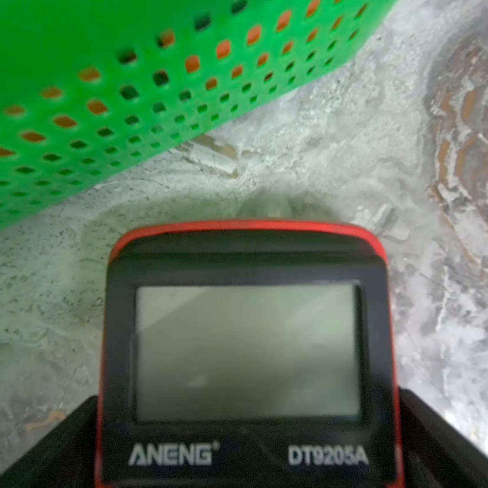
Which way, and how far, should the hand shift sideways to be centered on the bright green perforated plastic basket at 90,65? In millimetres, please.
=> left by 29 mm
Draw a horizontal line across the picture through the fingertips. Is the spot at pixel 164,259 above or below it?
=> above
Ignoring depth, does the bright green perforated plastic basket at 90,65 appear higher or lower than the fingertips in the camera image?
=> higher
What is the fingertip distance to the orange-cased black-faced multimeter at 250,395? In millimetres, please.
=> around 25 mm
